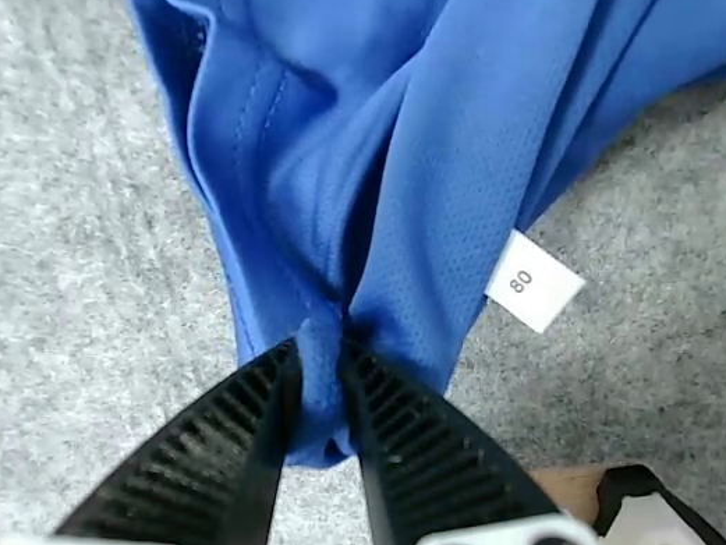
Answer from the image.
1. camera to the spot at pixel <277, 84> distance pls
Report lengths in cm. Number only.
14
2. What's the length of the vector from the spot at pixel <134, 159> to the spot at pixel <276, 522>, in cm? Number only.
11
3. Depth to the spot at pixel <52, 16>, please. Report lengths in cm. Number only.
15
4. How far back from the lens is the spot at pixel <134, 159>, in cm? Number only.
16
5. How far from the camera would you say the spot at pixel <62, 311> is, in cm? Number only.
17
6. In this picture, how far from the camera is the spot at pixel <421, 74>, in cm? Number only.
13
